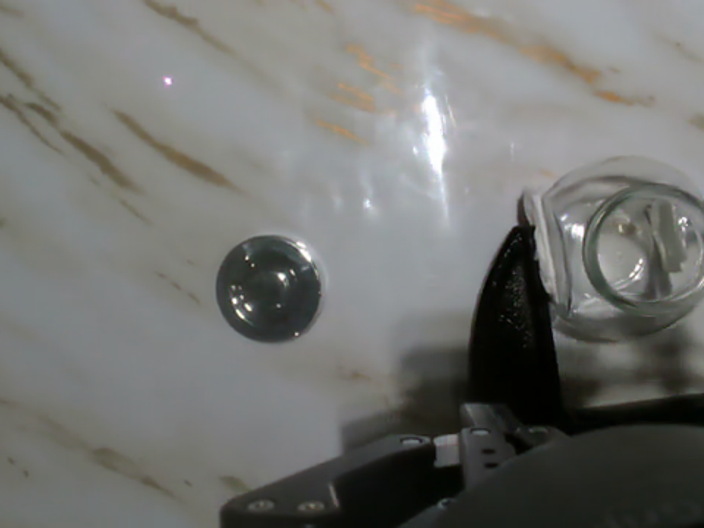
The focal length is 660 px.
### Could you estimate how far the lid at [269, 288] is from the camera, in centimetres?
34.2

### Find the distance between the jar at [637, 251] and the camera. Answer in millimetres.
324

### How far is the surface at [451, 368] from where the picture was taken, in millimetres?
336

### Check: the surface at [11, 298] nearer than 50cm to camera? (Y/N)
Y

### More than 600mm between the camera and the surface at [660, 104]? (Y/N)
N

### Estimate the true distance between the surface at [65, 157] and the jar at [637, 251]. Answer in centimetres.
29.6

